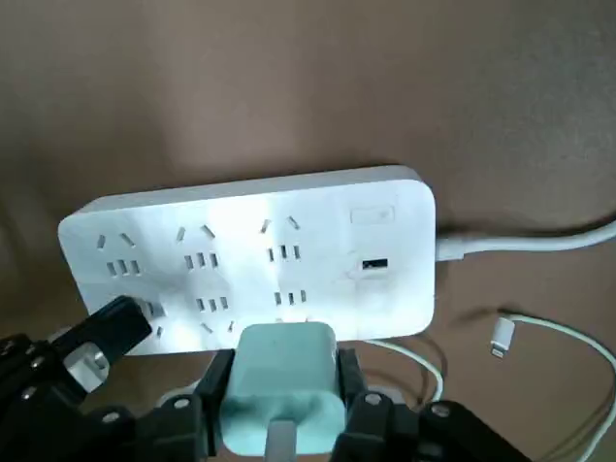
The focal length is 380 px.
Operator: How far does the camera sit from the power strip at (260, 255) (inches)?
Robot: 7.2 in.
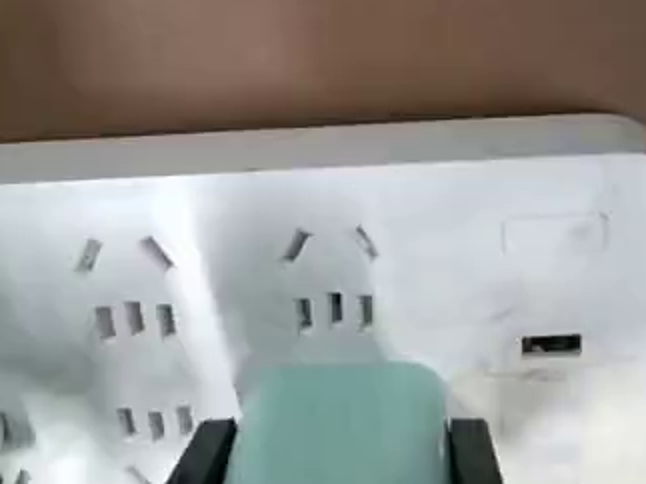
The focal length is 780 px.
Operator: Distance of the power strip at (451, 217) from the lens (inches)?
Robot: 5.8 in.
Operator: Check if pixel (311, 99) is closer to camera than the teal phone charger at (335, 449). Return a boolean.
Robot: False
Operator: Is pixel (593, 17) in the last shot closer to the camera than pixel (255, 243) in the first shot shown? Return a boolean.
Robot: True
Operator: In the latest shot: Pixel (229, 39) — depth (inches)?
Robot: 6.5 in.
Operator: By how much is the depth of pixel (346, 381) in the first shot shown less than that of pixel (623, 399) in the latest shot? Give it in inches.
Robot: 1.7 in.
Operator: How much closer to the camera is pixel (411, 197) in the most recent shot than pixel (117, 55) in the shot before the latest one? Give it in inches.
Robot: 1.1 in.
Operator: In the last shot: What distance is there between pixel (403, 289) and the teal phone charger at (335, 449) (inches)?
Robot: 1.4 in.
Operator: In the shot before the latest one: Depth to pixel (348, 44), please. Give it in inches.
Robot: 6.8 in.
